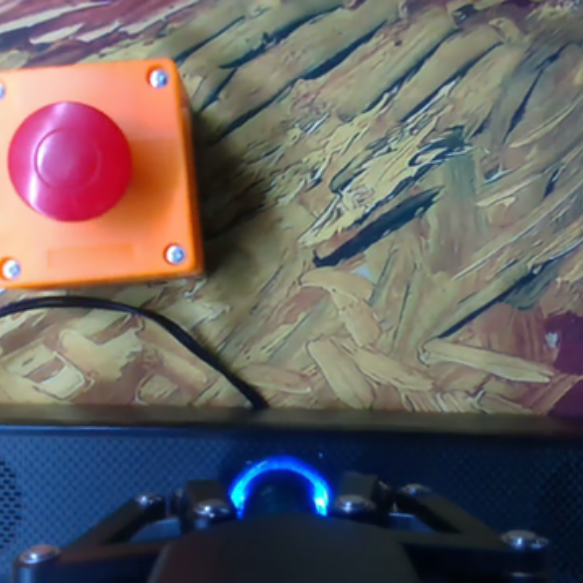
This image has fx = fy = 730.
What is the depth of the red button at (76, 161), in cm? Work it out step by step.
Real size ~ 3.9 cm
Opposite edges: (8, 161), (130, 161)
Apparent size = 130 - 8 = 122 px
Distance = focal length * real size / apparent size = 730 * 3.9 / 122 = 23.3 cm
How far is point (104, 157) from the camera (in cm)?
24.0
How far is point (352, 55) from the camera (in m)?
0.330
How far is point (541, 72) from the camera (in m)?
0.332
